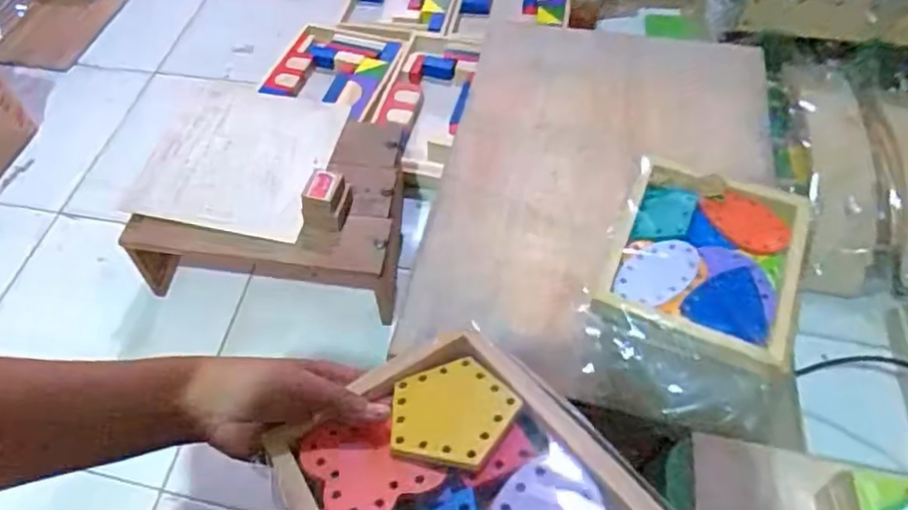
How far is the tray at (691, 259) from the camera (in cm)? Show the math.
Opposite edges: (599, 278), (797, 326)
Real size ~ 19.1 cm
Size in the image = sqrt((797 - 599)**2 + (326 - 278)**2) = 204 px
Focal length ~ 650 px
Distance from the camera = focal length * real size / size in the image = 650 * 19.1 / 204 = 60.9 cm
